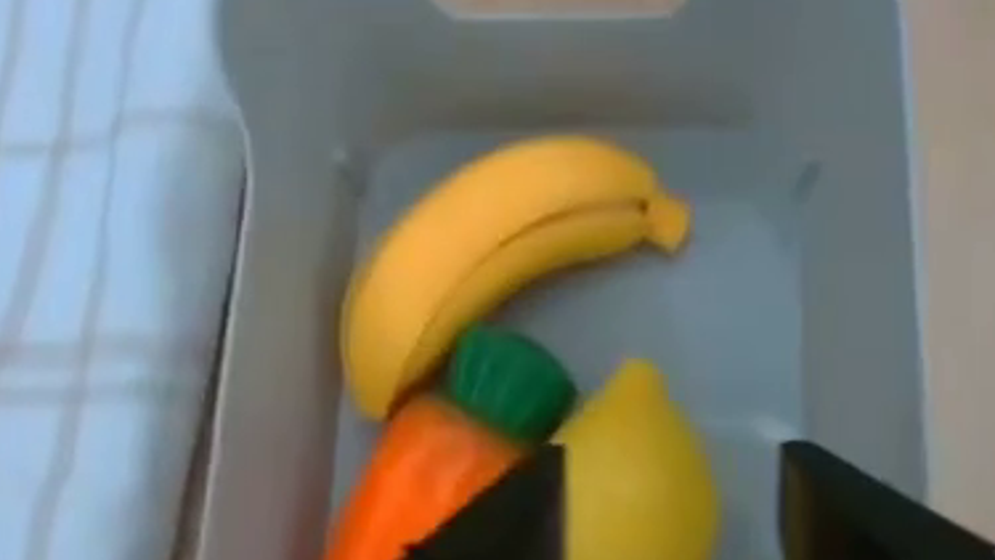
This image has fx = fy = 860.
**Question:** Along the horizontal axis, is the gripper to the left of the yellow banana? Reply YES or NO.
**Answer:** NO

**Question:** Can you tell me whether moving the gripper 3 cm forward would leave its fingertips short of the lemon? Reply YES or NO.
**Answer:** YES

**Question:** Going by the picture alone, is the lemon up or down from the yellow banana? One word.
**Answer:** down

